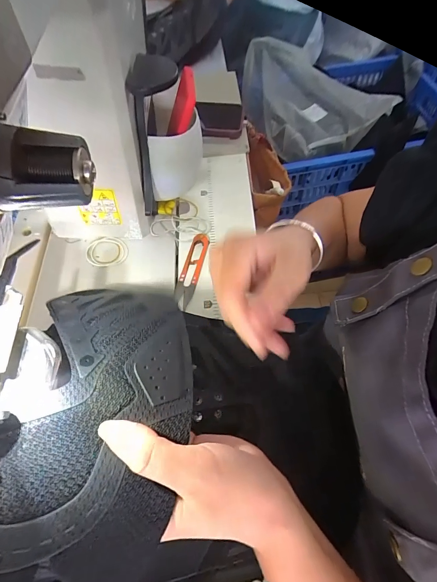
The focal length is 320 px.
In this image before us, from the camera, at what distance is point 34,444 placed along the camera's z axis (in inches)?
6.47

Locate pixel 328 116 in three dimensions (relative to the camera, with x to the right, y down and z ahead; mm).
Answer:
(297, -471, 852)

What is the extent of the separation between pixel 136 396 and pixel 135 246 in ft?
0.971

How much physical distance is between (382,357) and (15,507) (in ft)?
0.842

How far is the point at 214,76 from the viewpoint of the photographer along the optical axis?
61.4cm

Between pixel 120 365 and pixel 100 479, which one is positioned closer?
pixel 100 479

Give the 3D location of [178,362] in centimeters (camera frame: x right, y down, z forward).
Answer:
(-2.6, 4.7, 21.0)

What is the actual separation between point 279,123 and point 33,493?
2.852 feet

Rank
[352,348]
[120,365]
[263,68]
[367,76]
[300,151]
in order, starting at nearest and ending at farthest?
1. [120,365]
2. [352,348]
3. [300,151]
4. [263,68]
5. [367,76]

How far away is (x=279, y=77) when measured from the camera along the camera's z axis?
86.9 centimetres

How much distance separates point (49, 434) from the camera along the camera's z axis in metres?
0.169

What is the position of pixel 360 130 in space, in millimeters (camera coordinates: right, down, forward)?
(364, -409, 809)

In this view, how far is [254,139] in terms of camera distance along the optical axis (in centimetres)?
60.7

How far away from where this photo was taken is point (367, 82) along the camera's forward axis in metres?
1.018

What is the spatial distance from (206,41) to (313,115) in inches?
12.91

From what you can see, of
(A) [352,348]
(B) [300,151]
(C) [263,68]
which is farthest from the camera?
(C) [263,68]

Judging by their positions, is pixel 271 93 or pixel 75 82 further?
pixel 271 93

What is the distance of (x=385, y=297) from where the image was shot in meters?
0.261

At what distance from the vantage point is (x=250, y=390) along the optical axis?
314 mm

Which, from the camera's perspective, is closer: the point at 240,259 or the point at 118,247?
the point at 240,259

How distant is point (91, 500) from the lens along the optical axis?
159mm

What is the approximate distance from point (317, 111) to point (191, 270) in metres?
0.700

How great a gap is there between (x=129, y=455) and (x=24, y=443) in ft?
0.177
